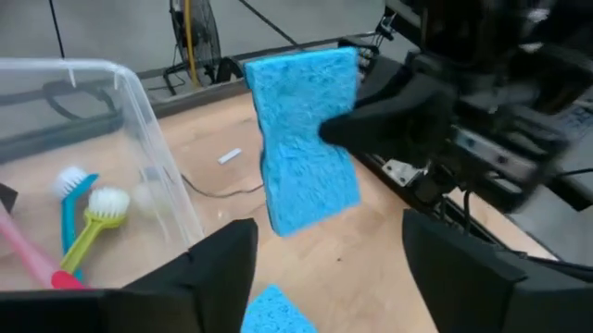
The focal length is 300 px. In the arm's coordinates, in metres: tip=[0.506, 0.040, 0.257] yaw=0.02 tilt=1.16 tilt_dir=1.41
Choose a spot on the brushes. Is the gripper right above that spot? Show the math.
Brushes: pixel (88, 222)
Where the gripper would land: below the picture
Offset right in the picture ≈ -0.144 m
Offset up in the picture ≈ 0.108 m
Picture right, in the arm's axes = (cos(yaw), sin(yaw)) = (cos(0.02), sin(0.02)) = (1.000, 0.020)
Picture up, in the arm's axes = (-sin(yaw), cos(yaw)) = (-0.020, 1.000)
Move = offset right × picture right + offset up × picture up = -0.144 × (1.000, 0.020) + 0.108 × (-0.020, 1.000) = (-0.146, 0.105) m
Target = tip + move = (0.506, 0.040) + (-0.146, 0.105) = (0.360, 0.145) m
Length of the move = √((-0.146)² + 0.105²) = 0.180 m
Lined up (within 0.02 m)? 0.180 ≥ 0.02, so no
